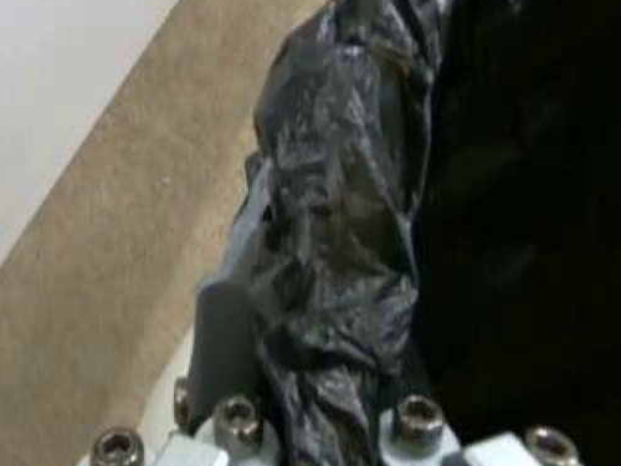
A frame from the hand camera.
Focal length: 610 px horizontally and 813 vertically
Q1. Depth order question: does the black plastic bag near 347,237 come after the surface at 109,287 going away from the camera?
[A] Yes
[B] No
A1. [B]

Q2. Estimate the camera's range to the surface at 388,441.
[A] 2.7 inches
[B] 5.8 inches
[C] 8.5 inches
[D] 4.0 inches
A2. [D]

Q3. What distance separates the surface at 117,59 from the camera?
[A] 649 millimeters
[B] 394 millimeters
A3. [A]

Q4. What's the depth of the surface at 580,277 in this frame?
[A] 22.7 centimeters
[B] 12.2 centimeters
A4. [A]

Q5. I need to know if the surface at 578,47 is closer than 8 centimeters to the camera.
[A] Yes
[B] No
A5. [B]

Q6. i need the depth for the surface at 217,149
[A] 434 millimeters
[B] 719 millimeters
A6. [B]

